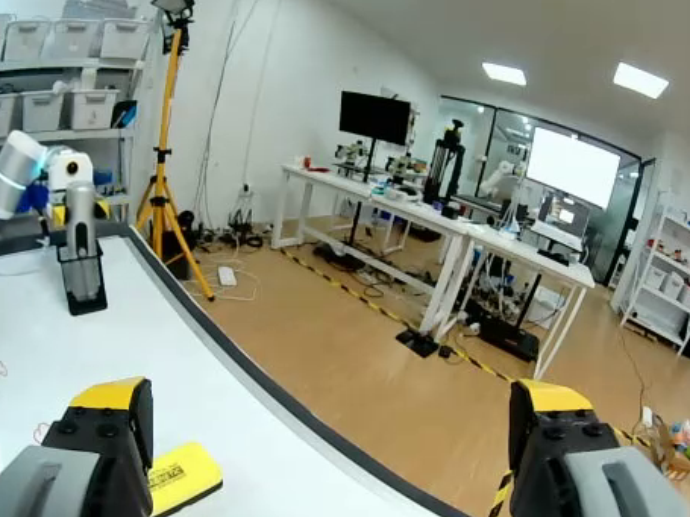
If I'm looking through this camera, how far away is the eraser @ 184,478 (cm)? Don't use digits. Twenty-one centimetres.
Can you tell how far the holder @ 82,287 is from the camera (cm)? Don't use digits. Thirty-seven centimetres.
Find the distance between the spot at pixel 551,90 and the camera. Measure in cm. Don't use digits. Three hundred fifty centimetres.
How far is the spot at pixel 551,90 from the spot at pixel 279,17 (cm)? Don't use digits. Three hundred eighty-five centimetres.
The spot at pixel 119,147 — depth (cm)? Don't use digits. One hundred seventy-nine centimetres.
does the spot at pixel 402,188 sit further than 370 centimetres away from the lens No.
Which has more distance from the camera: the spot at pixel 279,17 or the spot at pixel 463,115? The spot at pixel 463,115.
